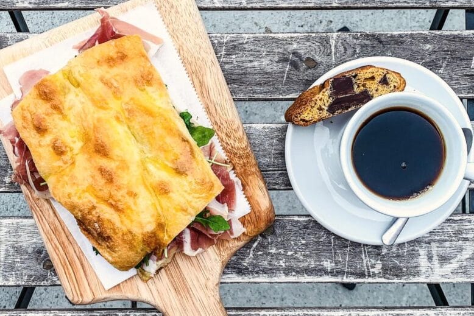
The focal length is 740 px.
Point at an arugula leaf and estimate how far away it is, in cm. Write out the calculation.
Pixel: (212, 221)
Edges: (196, 215), (229, 228)
Span in the image = sqrt((229 - 196)^2 + (228 - 215)^2) = 35 px
Actual span: about 2.9 cm
Distance from the camera = focal length * actual span / span in the image = 740 * 2.9 / 35 = 61.3 cm
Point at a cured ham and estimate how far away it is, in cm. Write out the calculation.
Pixel: (114, 32)
Edges: (72, 46), (162, 39)
Span in the image = sqrt((162 - 72)^2 + (46 - 39)^2) = 90 px
Actual span: about 7.4 cm
Distance from the camera = focal length * actual span / span in the image = 740 * 7.4 / 90 = 60.8 cm
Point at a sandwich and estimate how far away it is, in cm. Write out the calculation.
Pixel: (122, 154)
Edges: (44, 70), (199, 251)
Span in the image = sqrt((199 - 44)^2 + (251 - 70)^2) = 238 px
Actual span: about 18.6 cm
Distance from the camera = focal length * actual span / span in the image = 740 * 18.6 / 238 = 57.8 cm
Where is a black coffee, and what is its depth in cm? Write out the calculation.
Pixel: (398, 153)
Edges: (352, 159), (443, 147)
Span in the image = sqrt((443 - 352)^2 + (159 - 147)^2) = 92 px
Actual span: about 7.2 cm
Distance from the camera = focal length * actual span / span in the image = 740 * 7.2 / 92 = 57.9 cm
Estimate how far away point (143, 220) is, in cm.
57.0
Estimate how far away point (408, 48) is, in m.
0.637
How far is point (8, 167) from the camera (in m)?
0.638
